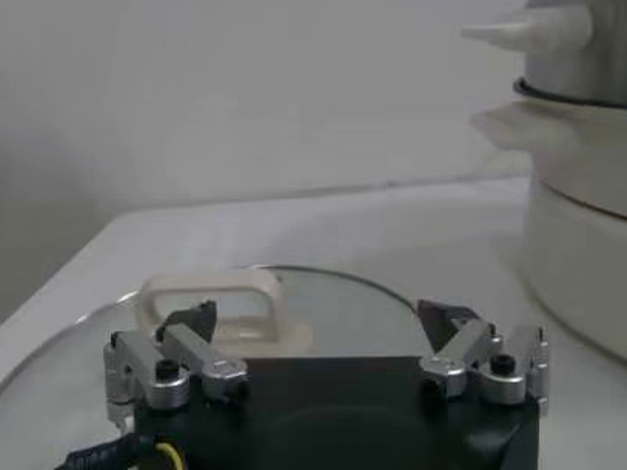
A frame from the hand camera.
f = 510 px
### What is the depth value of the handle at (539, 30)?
About 0.27 m.

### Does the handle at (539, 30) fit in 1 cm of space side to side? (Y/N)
N.

